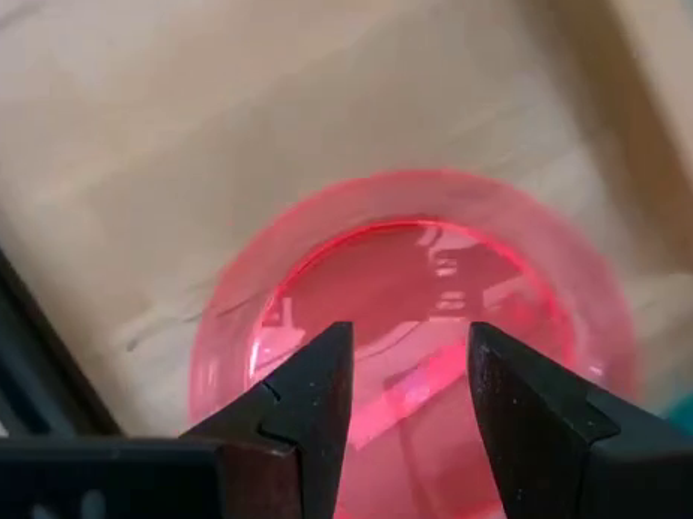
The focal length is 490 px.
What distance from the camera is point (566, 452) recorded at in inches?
2.44

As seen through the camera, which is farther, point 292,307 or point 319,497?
point 292,307

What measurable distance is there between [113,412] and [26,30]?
0.135m

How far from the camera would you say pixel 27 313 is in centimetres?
17.2

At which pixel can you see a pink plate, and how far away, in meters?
(406, 278), 0.178 meters

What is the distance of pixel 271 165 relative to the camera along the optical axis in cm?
17.3

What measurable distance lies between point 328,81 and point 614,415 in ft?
0.467

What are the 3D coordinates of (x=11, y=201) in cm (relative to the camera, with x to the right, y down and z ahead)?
(-11.6, -2.0, 17.3)

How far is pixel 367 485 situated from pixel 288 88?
0.496 feet

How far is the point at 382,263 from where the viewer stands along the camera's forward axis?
17.7 cm

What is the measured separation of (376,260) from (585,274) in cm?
8.1

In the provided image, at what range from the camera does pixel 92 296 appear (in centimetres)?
17.8

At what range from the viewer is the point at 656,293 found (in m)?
0.182

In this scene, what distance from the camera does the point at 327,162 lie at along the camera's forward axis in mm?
173

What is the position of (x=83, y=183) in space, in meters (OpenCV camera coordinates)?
(-0.091, -0.027, 0.173)

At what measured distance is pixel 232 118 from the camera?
17.1cm

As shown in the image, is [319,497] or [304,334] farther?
[304,334]
